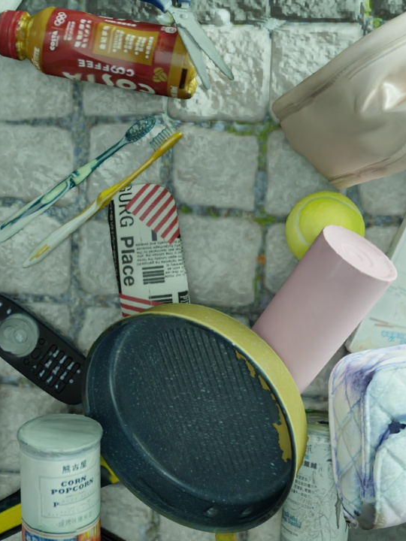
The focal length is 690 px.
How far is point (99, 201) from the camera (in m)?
0.62
